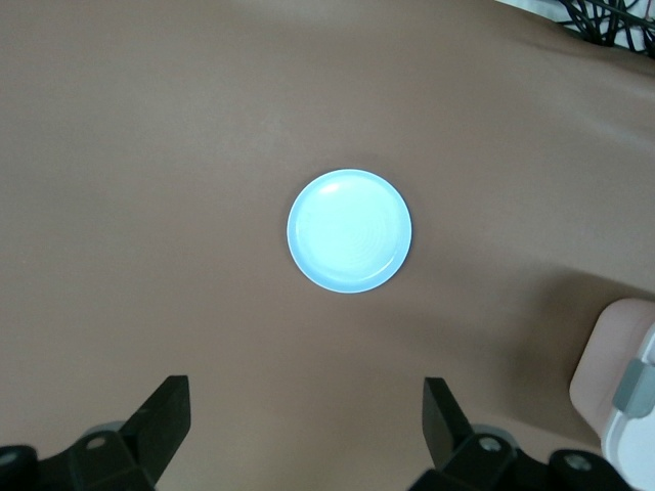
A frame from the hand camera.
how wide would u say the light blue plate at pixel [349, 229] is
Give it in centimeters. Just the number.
18.7

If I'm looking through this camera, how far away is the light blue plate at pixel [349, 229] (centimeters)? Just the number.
61.3

